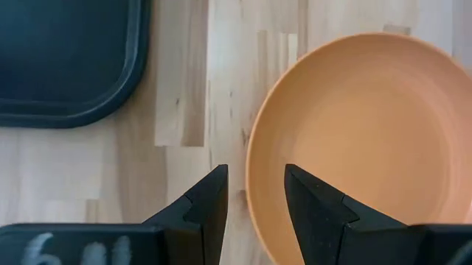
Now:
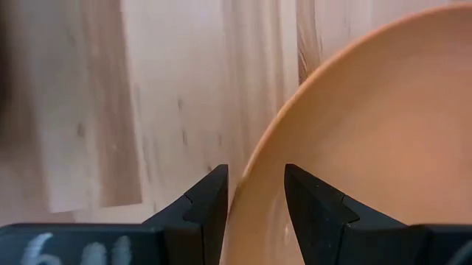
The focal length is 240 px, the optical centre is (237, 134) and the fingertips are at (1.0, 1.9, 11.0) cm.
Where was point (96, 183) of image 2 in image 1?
[181, 131]
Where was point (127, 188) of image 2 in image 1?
[196, 137]
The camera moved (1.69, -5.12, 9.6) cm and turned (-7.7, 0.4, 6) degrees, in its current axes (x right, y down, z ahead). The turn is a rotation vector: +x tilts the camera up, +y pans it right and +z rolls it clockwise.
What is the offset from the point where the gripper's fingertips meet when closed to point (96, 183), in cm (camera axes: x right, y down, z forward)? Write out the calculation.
Match in image 1: (181, 131)
Lens distortion: small
Corrected for the turn = (181, 131) rotated by (7.7, -0.4, -6) degrees = (177, 105)
Parallax in x = 177 − 96 = 81 px
Pixels from centre = 177 − 237 = -60 px
Depth = (focal length × move right − pixels from centre × move ahead) / parallax = (240 × 1.69 − (-60) × 9.6) / 81 = (405.6 − (-576)) / 81 = 981.6 / 81 = 12.1 cm
Right of the camera = (x − centre x) × depth / focal length = (96 − 237) × 12.1 / 240 = -7.1 cm
Down from the camera = (y − centre y) × depth / focal length = (183 − 134) × 12.1 / 240 = 2.5 cm
Offset = (right, down, depth) − fingertips = (-7.1, 2.5, 12.1) − (1.0, 1.9, 11.0) = (-8.1, 0.6, 1.1) cm
If I closed now, would that point be between the fingertips? no
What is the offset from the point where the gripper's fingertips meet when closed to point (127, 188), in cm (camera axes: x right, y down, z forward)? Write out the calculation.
Match in image 1: (196, 137)
Lens distortion: small
Corrected for the turn = (196, 137) rotated by (7.7, -0.4, -6) degrees = (193, 109)
Parallax in y = 109 − 188 = -79 px
Pixels from centre = 109 − 134 = -25 px
Depth = (focal length × move down − pixels from centre × move ahead) / parallax = (240 × (-5.12) − (-25) × 9.6) / (-79) = (-1228.8 − (-240)) / (-79) = -988.8 / (-79) = 12.5 cm
Right of the camera = (x − centre x) × depth / focal length = (127 − 237) × 12.5 / 240 = -5.7 cm
Down from the camera = (y − centre y) × depth / focal length = (188 − 134) × 12.5 / 240 = 2.8 cm
Offset = (right, down, depth) − fingertips = (-5.7, 2.8, 12.5) − (1.0, 1.9, 11.0) = (-6.7, 0.9, 1.5) cm
If I closed now, would that point be between the fingertips? no
